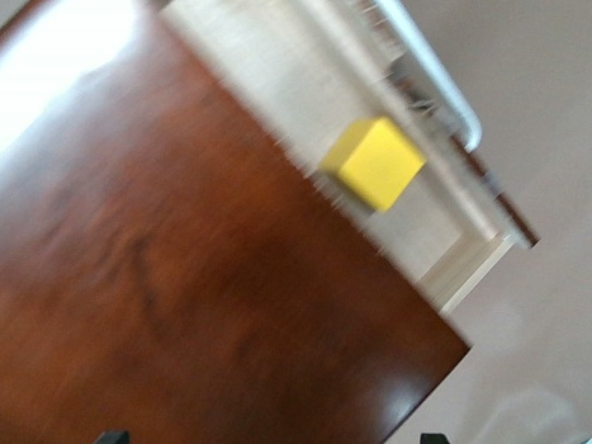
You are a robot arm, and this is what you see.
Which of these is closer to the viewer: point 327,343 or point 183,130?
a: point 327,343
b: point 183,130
b

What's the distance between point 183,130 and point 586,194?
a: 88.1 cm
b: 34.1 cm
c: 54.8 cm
c

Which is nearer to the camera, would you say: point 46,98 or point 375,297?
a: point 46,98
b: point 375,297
a

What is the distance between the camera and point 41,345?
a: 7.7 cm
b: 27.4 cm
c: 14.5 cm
b

